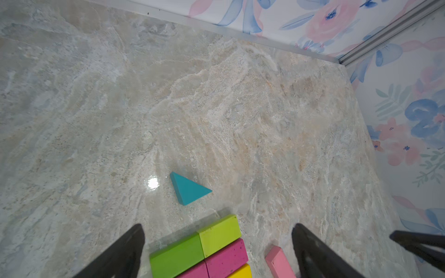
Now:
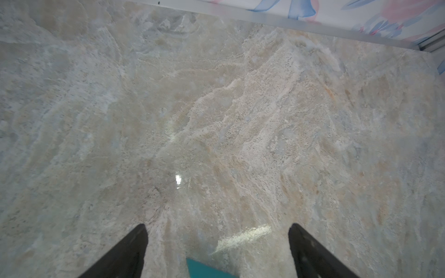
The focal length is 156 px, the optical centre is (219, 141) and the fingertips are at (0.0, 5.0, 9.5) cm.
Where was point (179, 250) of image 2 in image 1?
[165, 170]
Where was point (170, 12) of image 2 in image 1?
[157, 21]
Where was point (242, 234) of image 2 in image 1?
[206, 165]
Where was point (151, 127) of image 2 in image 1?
[145, 94]
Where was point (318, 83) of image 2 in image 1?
[261, 78]
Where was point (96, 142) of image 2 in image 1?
[109, 99]
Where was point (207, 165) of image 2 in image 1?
[183, 121]
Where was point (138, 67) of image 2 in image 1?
[136, 55]
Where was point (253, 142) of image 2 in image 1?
[215, 111]
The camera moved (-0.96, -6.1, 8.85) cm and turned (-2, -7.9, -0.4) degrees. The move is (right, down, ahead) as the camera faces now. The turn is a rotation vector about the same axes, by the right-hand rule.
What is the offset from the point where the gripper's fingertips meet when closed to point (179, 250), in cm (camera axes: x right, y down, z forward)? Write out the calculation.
Same point in image 1: (165, 170)
Lens distortion: small
Corrected for the turn = (165, 170) rotated by (2, 7.9, 0.4) degrees = (188, 163)
Disparity in y = 163 − 250 = -87 px
Pixels from centre = 163 − 141 = 22 px
Depth = (focal length × move down − pixels from centre × move ahead) / disparity = (156 × (-6.1) − 22 × 8.85) / (-87) = (-951.6 − 194.7) / (-87) = -1146.3 / (-87) = 13.2 cm
Right of the camera ≈ -3.4 cm
Down from the camera ≈ 8.7 cm
From the fingertips = (right, down, depth) − fingertips = (-3.4, 8.7, 13.2) − (0.0, 5.0, 9.5) = (-3.4, 3.7, 3.7) cm
Between the fingers? no
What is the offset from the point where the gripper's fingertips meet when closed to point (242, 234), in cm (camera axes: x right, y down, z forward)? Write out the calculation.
Same point in image 1: (206, 165)
Lens distortion: small
Corrected for the turn = (206, 165) rotated by (2, 7.9, 0.4) degrees = (227, 159)
Disparity in y = 159 − 234 = -75 px
Pixels from centre = 159 − 141 = 18 px
Depth = (focal length × move down − pixels from centre × move ahead) / disparity = (156 × (-6.1) − 18 × 8.85) / (-75) = (-951.6 − 159.3) / (-75) = -1110.9 / (-75) = 14.8 cm
Right of the camera ≈ 2.2 cm
Down from the camera ≈ 8.3 cm
From the fingertips = (right, down, depth) − fingertips = (2.2, 8.3, 14.8) − (0.0, 5.0, 9.5) = (2.2, 3.3, 5.3) cm
Between the fingers? no
